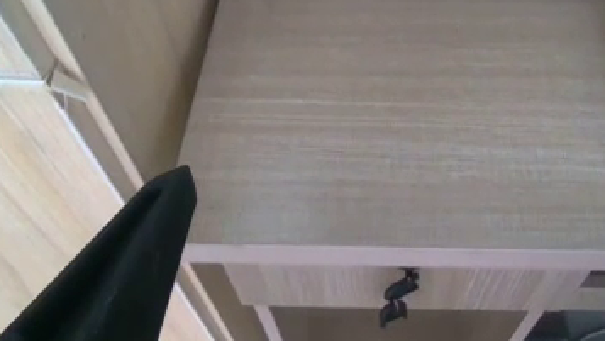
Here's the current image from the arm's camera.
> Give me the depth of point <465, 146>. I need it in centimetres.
39.3cm
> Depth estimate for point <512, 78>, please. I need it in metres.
0.430m
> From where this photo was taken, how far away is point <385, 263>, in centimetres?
36.8cm
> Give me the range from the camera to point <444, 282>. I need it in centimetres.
42.0cm
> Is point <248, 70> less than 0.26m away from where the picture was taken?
no
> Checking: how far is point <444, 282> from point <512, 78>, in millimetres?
167mm
